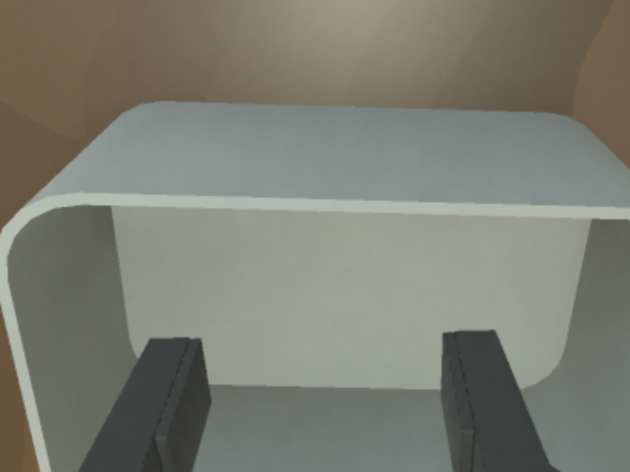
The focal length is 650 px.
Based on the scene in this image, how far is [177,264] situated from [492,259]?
0.364 feet

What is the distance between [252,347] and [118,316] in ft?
0.161

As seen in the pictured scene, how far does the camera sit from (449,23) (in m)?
0.193

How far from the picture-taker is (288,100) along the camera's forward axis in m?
0.207

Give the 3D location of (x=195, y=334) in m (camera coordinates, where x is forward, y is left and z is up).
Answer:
(0.248, 0.044, -0.037)

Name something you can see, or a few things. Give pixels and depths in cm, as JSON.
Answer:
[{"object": "bin", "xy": [350, 307], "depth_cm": 23.9}]

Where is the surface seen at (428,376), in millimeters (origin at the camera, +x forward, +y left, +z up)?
(252, -44, -54)

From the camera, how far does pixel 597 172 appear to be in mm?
160

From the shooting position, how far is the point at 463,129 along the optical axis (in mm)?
188

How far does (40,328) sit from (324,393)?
114mm

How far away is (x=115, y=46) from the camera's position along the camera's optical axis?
20.2 cm

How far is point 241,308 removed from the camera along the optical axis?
0.242 metres

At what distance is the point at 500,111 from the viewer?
0.205 metres

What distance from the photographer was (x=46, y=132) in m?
0.217
